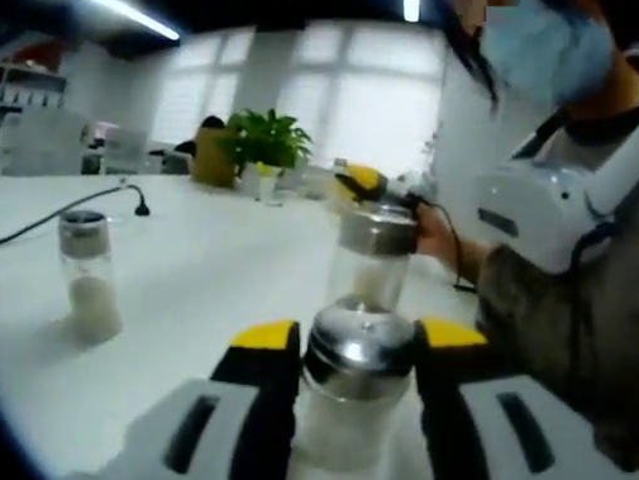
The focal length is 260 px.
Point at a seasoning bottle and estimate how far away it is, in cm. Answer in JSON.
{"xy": [358, 357], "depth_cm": 8.2}
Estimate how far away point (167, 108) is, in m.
3.078
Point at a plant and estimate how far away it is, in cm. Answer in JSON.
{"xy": [268, 138], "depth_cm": 98.4}
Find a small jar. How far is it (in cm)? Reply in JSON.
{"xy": [378, 233], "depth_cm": 17.2}
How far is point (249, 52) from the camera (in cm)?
279.0
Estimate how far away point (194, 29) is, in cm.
290.4
